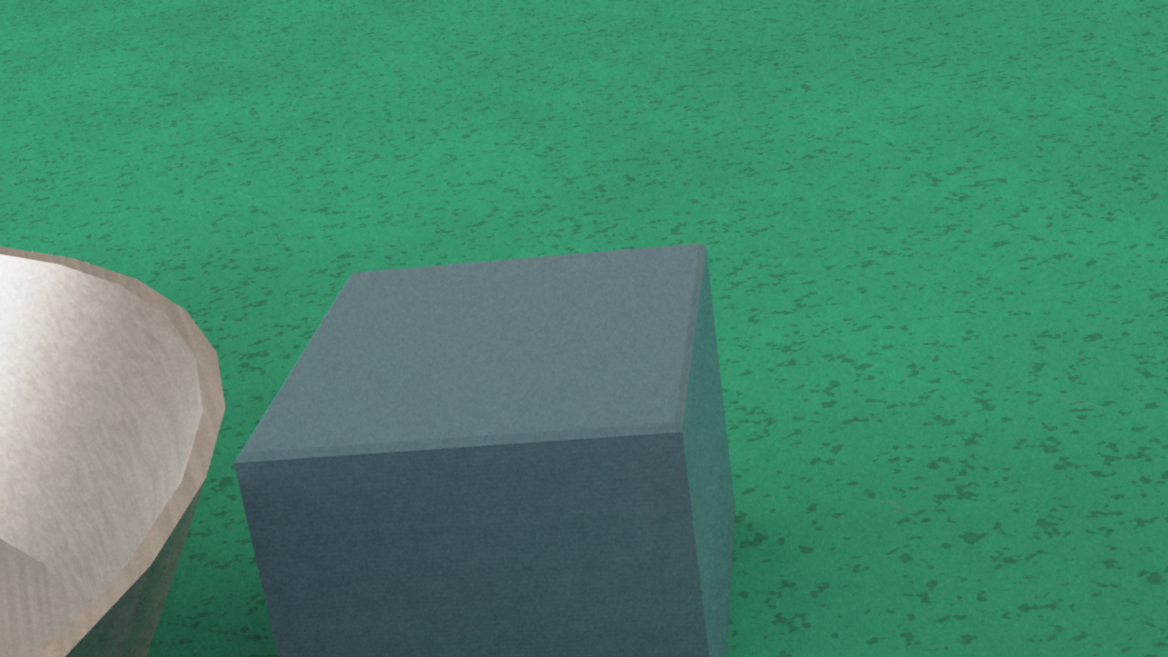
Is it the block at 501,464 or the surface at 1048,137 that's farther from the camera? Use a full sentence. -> Between the block at 501,464 and the surface at 1048,137, the more distant from the lens is the surface at 1048,137.
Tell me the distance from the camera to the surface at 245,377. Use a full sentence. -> Seen from the camera, the surface at 245,377 lies at a depth of 36.9cm.
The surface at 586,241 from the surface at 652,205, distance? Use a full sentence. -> The surface at 652,205 lies at a distance from the surface at 586,241 of about 2.6cm.
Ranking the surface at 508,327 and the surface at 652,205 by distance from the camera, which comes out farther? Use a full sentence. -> When the surface at 508,327 and the surface at 652,205 are compared by camera distance, the farther is the surface at 652,205.
